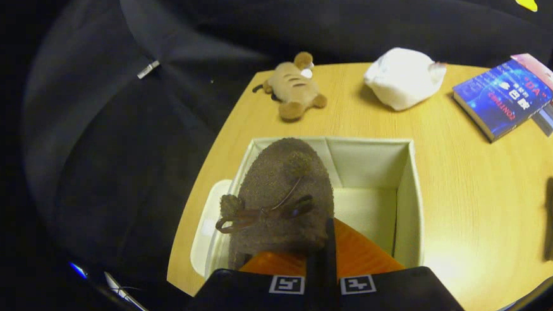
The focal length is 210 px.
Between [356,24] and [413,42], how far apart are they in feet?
0.651

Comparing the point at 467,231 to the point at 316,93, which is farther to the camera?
the point at 316,93

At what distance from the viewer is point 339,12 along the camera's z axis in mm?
449

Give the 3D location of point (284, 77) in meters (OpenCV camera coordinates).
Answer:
(0.014, -0.235, 0.514)

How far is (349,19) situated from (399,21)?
156mm

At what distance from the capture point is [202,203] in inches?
17.33

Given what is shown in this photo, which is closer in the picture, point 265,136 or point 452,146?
point 452,146

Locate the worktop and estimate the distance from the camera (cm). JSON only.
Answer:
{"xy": [483, 206], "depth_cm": 21.0}

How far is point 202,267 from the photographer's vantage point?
1.087 feet

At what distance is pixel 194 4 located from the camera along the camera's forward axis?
0.513m

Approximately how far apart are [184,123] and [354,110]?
0.761 metres

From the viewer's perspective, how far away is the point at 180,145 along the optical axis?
881mm

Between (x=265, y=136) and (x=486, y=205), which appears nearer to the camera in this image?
(x=486, y=205)

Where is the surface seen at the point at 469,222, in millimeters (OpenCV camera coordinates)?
(304, 142, 214)

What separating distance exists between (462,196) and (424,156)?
0.386 ft

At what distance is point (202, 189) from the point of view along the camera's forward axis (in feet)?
1.533

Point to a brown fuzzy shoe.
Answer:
[284, 193]

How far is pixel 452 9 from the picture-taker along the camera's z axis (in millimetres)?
276

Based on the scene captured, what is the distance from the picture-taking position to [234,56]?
0.738m
